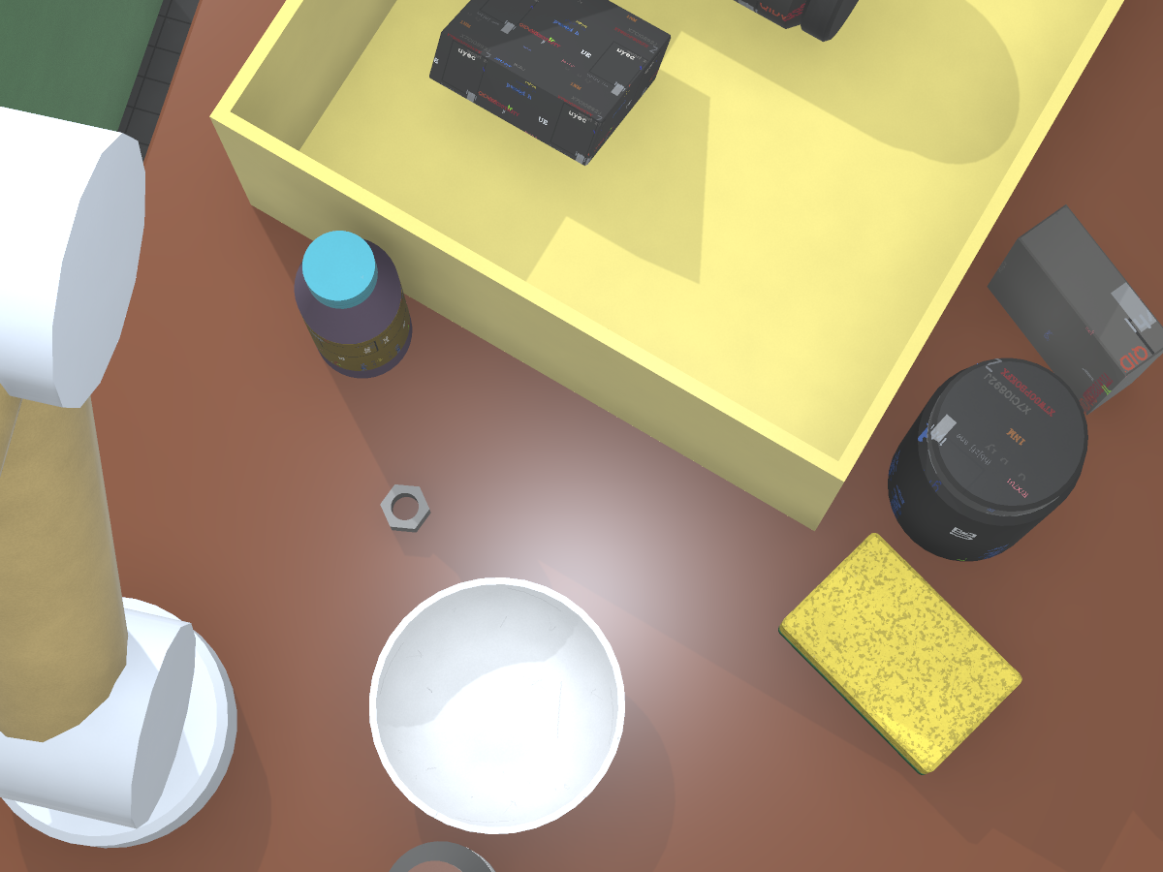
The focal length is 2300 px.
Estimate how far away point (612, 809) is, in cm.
100.9
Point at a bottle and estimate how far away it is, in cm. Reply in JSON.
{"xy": [353, 304], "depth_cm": 95.5}
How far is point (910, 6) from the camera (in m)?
1.08
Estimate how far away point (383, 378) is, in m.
1.05
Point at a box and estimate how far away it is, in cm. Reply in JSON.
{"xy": [1077, 309], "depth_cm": 97.4}
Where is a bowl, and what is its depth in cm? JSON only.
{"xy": [496, 705], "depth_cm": 101.4}
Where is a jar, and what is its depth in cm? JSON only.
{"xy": [988, 459], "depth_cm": 91.7}
